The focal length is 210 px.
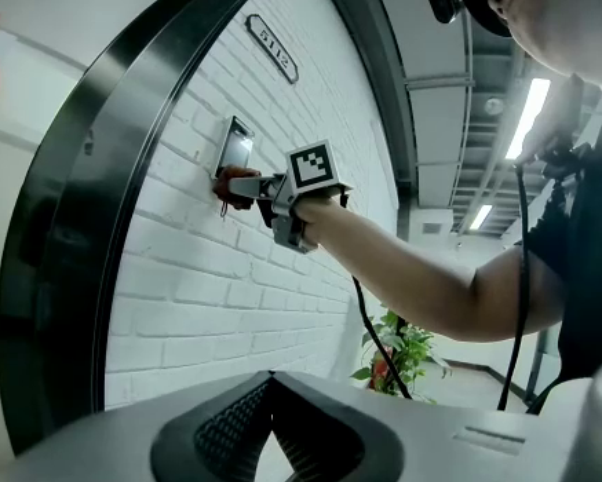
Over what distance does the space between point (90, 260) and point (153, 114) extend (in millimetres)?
226

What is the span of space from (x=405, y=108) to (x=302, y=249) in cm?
275.6

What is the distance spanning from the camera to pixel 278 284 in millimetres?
599

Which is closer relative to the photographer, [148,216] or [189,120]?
[148,216]

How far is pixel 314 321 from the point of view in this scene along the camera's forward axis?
831mm

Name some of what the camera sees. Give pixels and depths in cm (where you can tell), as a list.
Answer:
- cloth (225, 185): 35.7 cm
- plant (398, 350)
- small number plate (274, 47)

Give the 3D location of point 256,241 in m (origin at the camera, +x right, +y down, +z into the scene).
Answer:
(-0.109, 0.000, 0.511)

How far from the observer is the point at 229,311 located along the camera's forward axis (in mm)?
430

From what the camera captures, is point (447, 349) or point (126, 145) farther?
point (447, 349)

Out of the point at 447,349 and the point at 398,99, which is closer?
the point at 398,99

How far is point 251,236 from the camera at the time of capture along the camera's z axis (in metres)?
0.492

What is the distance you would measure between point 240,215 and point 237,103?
0.882 ft

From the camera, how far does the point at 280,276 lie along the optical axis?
60.2 cm

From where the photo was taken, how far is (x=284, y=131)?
611 mm

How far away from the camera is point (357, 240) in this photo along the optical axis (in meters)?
0.283

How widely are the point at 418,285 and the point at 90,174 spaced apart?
43.0 cm

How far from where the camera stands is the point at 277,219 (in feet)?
1.096

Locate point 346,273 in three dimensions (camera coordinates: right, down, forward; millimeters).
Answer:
(262, 181, 1177)
